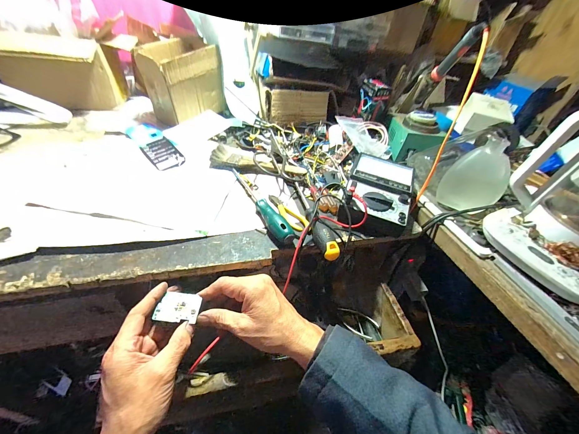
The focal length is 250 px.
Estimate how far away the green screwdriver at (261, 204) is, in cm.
42.7
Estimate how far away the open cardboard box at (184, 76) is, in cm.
57.1
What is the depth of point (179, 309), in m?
0.31
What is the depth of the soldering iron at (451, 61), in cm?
46.9
